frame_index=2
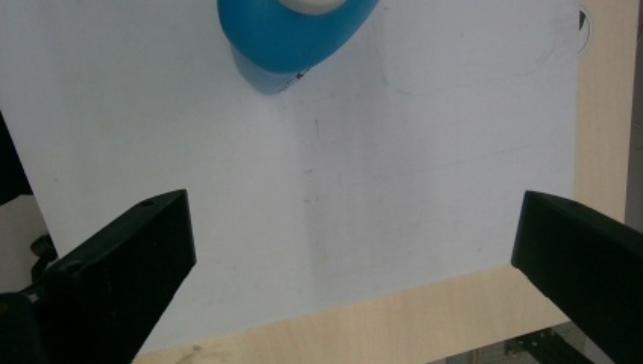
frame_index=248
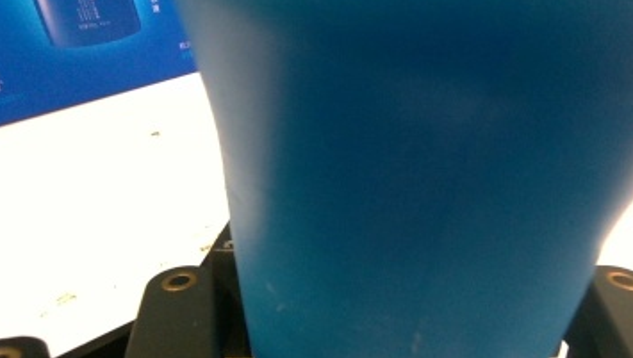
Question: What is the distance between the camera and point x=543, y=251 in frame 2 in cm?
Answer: 8.5

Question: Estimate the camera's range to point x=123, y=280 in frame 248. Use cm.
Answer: 19.2

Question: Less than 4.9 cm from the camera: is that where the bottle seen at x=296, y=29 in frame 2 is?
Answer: no

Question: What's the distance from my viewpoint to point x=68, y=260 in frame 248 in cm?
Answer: 20.3

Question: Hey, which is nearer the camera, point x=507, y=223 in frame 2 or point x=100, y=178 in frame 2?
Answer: point x=100, y=178 in frame 2

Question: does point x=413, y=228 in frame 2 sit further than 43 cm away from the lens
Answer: no

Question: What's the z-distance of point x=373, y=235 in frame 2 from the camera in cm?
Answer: 32.3

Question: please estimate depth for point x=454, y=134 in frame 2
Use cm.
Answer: 31.5

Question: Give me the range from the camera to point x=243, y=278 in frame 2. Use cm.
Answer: 31.0

